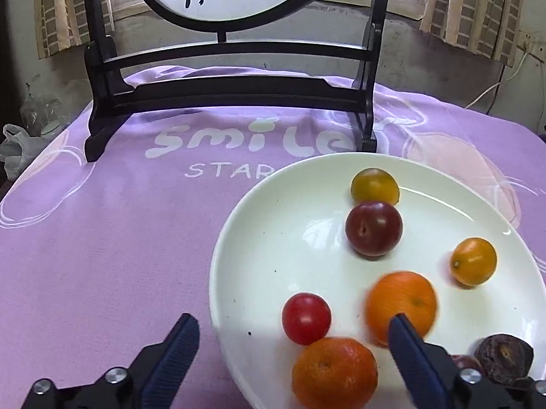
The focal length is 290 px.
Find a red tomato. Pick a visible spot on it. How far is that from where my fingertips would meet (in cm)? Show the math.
Where the fingertips would meet: pixel (292, 318), depth ≈ 13.1 cm
Red tomato: pixel (306, 318), depth ≈ 15.2 cm
Forward = object depth − fingertip depth = 15.2 − 13.1 = 2.1 cm
Right of the fingertips ≈ 0.8 cm
Down from the fingertips ≈ 0.6 cm
Straight-line distance = √(forward² + right² + down²) = √(2.1² + 0.8² + 0.6²) = 2.3 cm
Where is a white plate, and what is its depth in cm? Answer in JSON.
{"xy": [251, 226], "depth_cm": 19.8}
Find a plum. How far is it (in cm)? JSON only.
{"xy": [374, 229], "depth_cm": 18.8}
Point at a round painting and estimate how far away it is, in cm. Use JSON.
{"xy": [227, 92], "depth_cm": 30.9}
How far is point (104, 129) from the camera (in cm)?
29.9
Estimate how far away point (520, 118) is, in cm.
80.0
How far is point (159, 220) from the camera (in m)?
0.22
